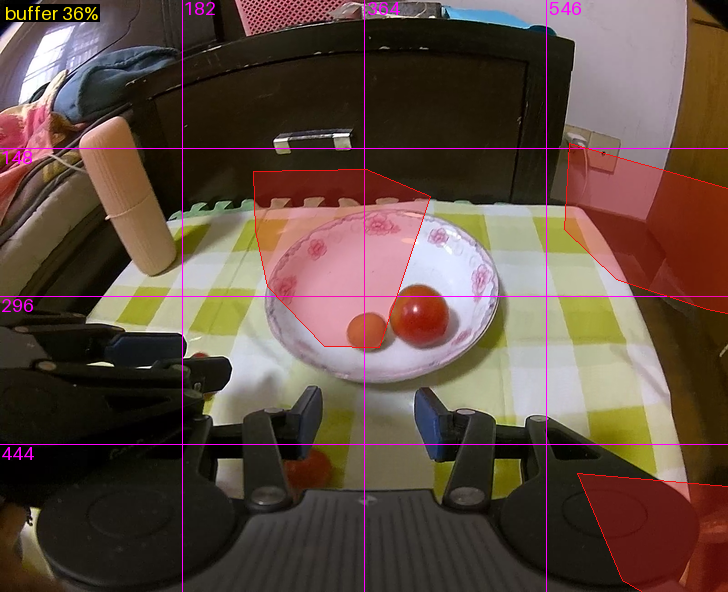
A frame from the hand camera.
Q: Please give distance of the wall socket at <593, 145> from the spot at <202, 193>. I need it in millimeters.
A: 808
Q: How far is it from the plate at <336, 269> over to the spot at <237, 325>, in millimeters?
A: 104
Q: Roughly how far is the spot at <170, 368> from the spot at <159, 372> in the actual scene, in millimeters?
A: 14
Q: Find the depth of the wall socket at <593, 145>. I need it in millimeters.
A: 582
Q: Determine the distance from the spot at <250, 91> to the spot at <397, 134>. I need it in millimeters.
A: 179
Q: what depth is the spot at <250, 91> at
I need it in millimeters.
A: 311
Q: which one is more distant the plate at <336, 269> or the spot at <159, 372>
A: plate at <336, 269>
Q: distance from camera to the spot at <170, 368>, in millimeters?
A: 128
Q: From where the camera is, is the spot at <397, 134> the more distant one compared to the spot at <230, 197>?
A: no
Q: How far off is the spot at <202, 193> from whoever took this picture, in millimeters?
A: 433
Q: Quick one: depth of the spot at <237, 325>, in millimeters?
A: 290
